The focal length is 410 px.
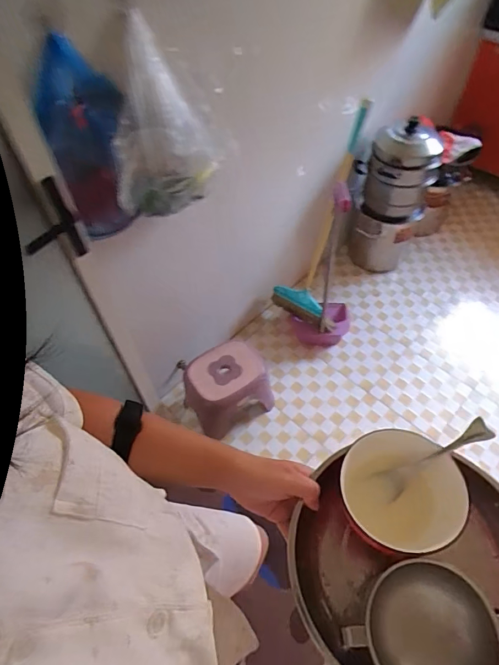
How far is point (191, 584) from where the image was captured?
334mm

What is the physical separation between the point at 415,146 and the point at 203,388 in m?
1.205

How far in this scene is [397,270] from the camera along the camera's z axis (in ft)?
6.633

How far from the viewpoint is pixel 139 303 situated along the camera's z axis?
2.021 m

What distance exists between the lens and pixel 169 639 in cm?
29.2

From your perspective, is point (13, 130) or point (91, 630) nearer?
point (91, 630)

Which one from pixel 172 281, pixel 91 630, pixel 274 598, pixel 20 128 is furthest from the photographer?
pixel 172 281

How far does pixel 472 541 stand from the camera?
456 mm

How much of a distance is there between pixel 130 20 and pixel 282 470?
856 mm

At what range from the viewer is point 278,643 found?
122.9cm

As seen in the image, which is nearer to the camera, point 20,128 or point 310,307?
point 20,128

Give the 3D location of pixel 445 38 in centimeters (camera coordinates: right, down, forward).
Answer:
(76.5, -114.6, 161.1)

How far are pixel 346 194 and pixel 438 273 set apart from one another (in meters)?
1.052

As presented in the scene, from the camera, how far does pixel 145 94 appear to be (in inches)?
32.85

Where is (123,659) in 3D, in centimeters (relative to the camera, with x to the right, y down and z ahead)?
(-7.7, 20.1, 25.4)

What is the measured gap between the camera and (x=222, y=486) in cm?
47.5

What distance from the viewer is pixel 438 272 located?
2019mm

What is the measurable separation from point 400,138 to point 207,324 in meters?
1.144

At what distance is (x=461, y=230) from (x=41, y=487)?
2.387 meters

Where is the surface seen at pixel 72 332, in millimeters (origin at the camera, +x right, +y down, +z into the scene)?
(-454, -1, 1064)

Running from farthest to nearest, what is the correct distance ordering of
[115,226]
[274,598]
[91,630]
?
[274,598], [115,226], [91,630]

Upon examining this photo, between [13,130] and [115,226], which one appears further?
[115,226]

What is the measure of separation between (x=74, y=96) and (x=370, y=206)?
51.54 inches
